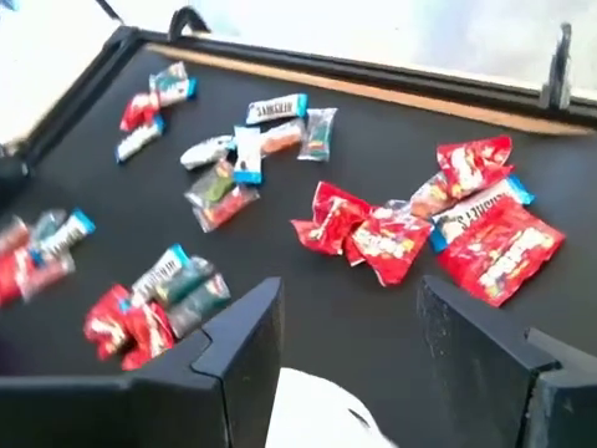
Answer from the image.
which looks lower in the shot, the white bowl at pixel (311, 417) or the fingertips the white bowl at pixel (311, 417)
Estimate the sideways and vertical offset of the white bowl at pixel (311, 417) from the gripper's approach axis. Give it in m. left by 0.016 meters; down by 0.162 meters
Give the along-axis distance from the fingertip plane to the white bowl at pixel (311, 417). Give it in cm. 11.1 centimeters
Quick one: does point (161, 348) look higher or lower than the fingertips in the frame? lower
